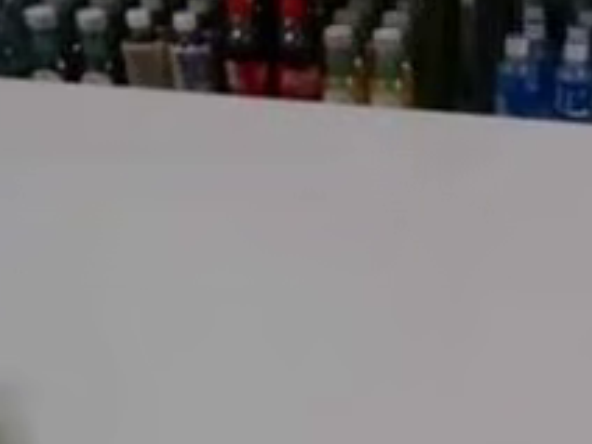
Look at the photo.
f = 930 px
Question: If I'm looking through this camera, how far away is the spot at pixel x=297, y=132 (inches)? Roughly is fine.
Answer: 22

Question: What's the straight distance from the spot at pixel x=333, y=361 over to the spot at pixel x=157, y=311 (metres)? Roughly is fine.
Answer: 0.09

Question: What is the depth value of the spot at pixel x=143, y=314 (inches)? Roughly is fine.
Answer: 17

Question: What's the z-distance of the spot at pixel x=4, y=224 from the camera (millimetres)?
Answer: 500

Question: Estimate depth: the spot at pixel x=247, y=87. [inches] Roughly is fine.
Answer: 55

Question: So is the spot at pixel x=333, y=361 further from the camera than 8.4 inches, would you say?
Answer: yes

